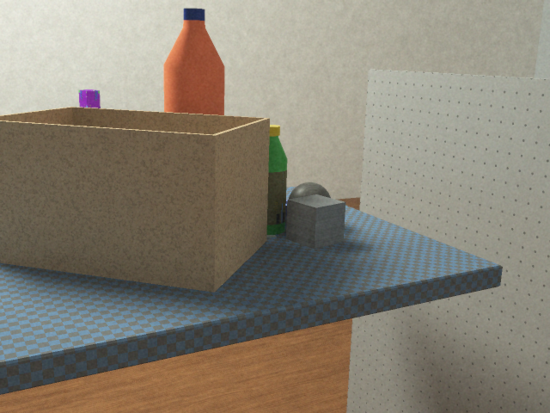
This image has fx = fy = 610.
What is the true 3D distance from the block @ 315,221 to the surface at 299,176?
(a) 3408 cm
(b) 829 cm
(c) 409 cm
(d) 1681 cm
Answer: (c)
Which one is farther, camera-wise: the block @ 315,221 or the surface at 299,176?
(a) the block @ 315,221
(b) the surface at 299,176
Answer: (b)
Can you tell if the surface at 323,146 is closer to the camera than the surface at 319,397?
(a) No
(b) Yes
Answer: (a)
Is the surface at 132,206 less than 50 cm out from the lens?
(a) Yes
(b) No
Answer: (b)
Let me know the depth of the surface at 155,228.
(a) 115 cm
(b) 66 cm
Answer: (b)
